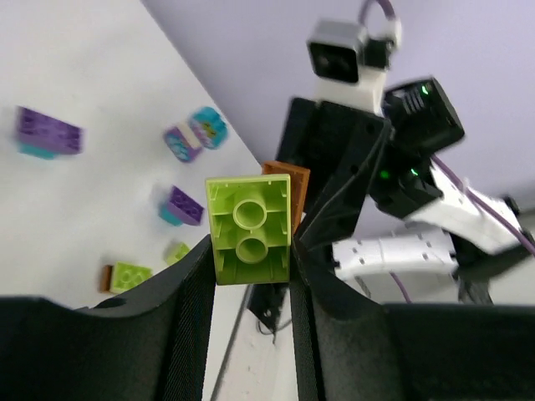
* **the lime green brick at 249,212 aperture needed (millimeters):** 31
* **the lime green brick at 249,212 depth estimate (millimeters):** 130
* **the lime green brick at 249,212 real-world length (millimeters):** 44
